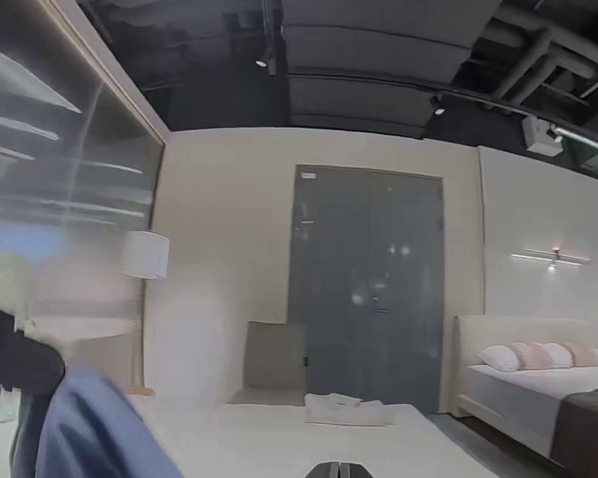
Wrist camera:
**Question:** Identify the one closer to the camera: point (564, 106) or point (519, 73).
(a) point (519, 73)
(b) point (564, 106)
**Answer:** (a) point (519, 73)

**Question:** Taking 8 m as the threshold, is point (507, 98) beyond it from the camera?
(a) Yes
(b) No
**Answer:** (b) No

**Question:** Which object lies further away from the lens, point (93, 103) or point (158, 74)?
(a) point (158, 74)
(b) point (93, 103)
**Answer:** (a) point (158, 74)

